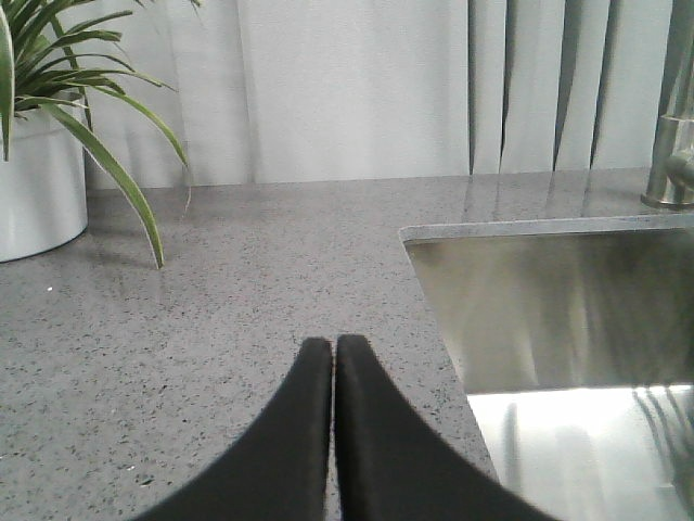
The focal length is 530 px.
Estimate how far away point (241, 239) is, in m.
0.524
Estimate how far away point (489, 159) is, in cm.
69.4
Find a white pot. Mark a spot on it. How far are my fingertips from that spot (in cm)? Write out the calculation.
Where the fingertips would meet: at (335, 369), depth ≈ 12.0 cm
White pot: at (41, 179), depth ≈ 47.6 cm
Ahead = object depth - fingertip depth = 47.6 - 12.0 = 35.6 cm
Right of the fingertips ≈ -25.8 cm
Down from the fingertips ≈ -7.9 cm
Distance = √(ahead² + right² + down²) = √(35.6² + (-25.8)² + (-7.9)²) = 44.7 cm
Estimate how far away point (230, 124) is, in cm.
66.4
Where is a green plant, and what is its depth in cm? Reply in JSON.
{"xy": [45, 76], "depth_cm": 48.6}
